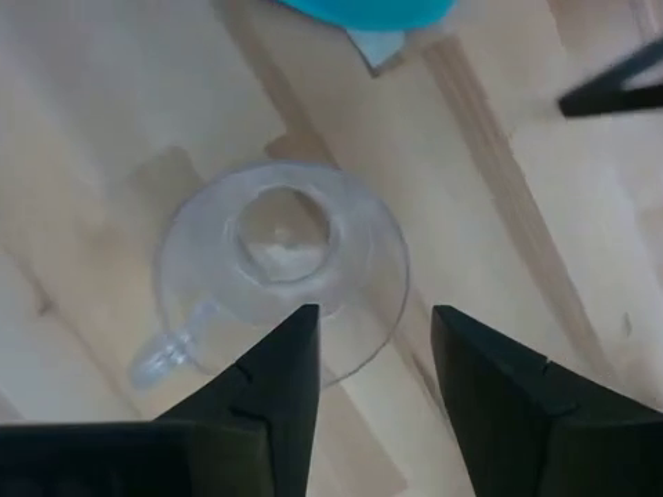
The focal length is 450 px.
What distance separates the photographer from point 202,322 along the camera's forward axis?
0.21 metres

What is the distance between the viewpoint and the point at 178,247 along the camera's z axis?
20.6 centimetres

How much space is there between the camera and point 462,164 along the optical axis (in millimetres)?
212

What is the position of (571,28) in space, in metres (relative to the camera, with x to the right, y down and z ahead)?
(0.111, -0.102, 0.203)

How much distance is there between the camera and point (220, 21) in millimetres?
188

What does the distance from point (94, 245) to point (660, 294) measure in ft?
0.95

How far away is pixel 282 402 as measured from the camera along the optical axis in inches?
2.45

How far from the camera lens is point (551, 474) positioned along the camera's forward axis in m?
0.06

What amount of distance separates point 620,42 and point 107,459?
0.846 ft

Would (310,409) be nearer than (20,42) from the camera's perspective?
Yes

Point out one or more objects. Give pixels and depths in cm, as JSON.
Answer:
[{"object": "handle", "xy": [162, 359], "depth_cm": 21.6}]

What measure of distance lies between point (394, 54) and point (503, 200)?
0.09 m

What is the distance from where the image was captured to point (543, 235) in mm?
224

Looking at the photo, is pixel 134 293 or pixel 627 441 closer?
pixel 627 441

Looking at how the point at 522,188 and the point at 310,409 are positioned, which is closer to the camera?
the point at 310,409

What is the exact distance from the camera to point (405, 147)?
0.21m

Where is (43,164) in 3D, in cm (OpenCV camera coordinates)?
(-12.2, -3.5, 19.3)

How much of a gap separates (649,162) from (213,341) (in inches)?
9.29
